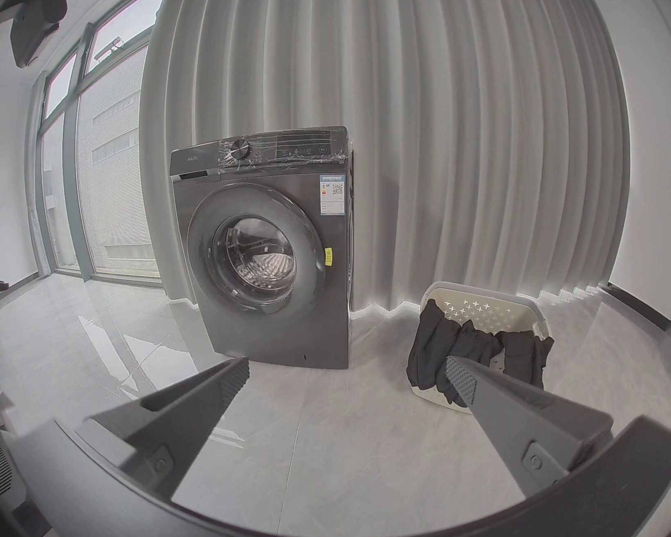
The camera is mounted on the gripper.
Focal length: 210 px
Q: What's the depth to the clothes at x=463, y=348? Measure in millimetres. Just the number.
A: 447
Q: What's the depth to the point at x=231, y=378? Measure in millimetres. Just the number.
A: 93
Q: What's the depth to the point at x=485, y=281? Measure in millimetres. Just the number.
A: 1074
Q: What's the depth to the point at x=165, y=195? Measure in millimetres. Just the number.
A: 1018
